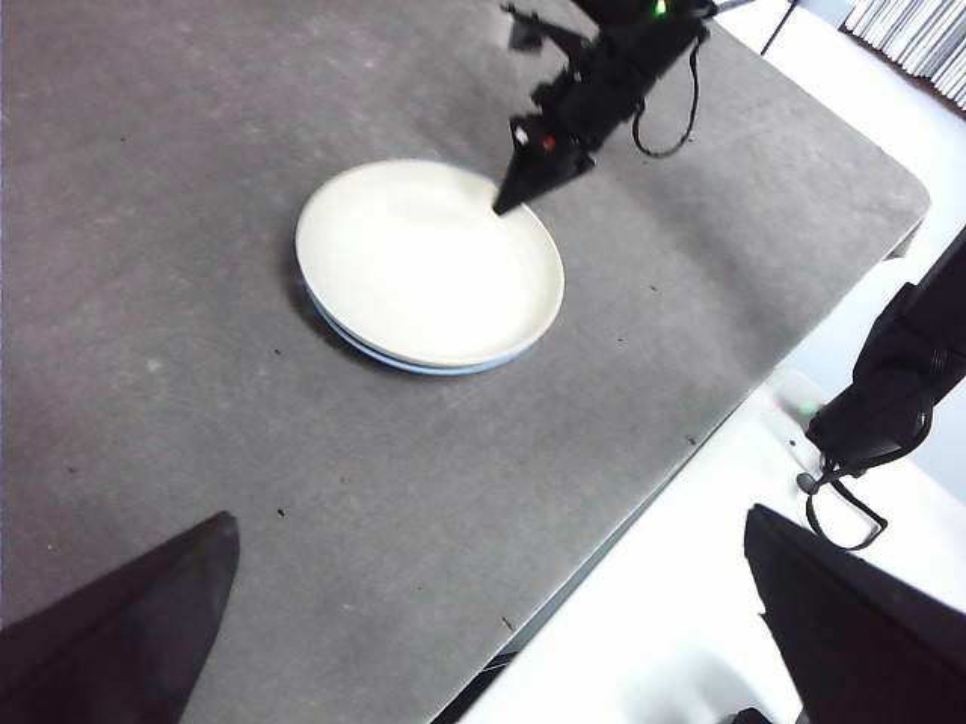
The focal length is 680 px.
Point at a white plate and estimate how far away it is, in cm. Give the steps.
Pixel: (433, 279)
Endpoints: (296, 230), (561, 297)
Span in the image = sqrt((561 - 296)^2 + (297 - 230)^2) = 273 px
Real span: about 21.5 cm
Distance from the camera = focal length * real span / span in the image = 680 * 21.5 / 273 = 53.6 cm
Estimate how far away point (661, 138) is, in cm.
79.1
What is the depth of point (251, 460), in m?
0.443
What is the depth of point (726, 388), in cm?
60.0
